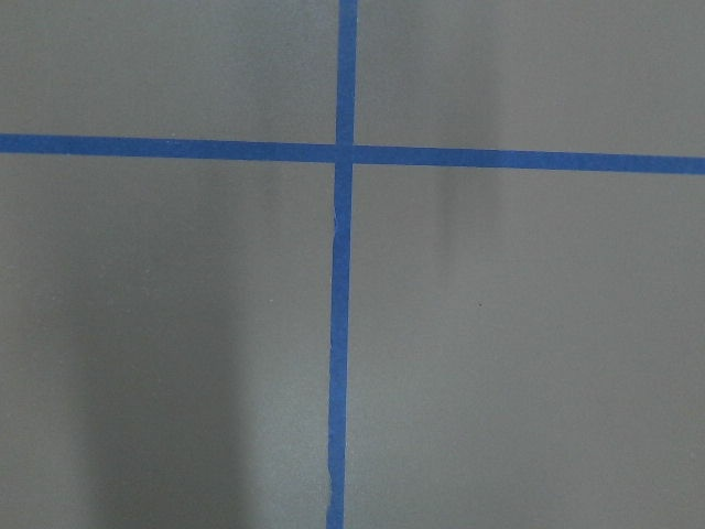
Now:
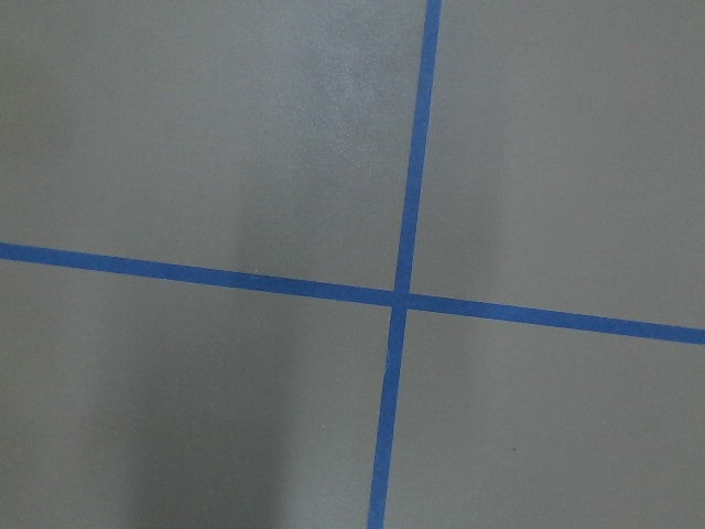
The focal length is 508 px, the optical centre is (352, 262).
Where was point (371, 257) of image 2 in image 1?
[306, 107]
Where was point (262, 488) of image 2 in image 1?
[214, 370]
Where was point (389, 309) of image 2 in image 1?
[332, 165]
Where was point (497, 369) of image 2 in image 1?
[457, 222]
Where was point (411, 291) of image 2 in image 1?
[355, 143]
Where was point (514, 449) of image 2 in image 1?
[481, 304]
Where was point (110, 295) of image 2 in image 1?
[11, 179]
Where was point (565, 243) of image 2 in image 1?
[529, 70]
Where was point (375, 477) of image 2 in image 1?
[333, 347]
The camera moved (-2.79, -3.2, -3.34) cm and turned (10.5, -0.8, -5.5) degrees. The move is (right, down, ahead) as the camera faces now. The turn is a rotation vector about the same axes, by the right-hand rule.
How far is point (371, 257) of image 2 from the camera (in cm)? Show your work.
Match in image 1: (306, 107)
Lens distortion: small
With the camera's turn undone = (306, 107) rotated by (-10.5, 0.8, 5.5) degrees = (325, 201)
Disparity in y = 201 - 257 = -56 px
Pixels from centre = 201 - 262 = -61 px
Depth = (focal length · move down - pixels from centre · move ahead) / disparity = (508 · (-3.2) - (-61) · (-3.34)) / (-56) = (-1625.6 - 203.74) / (-56) = -1829.34 / (-56) = 32.7 cm
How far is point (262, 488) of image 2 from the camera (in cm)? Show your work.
Match in image 1: (214, 370)
Lens distortion: small
With the camera's turn undone = (214, 370) rotated by (-10.5, 0.8, 5.5) degrees = (199, 457)
Disparity in x = 199 - 262 = -63 px
Pixels from centre = 199 - 352 = -153 px
Depth = (focal length · move right - pixels from centre · move ahead) / disparity = (508 · (-2.79) - (-153) · (-3.34)) / (-63) = (-1417.32 - 511.02) / (-63) = -1928.34 / (-63) = 30.6 cm
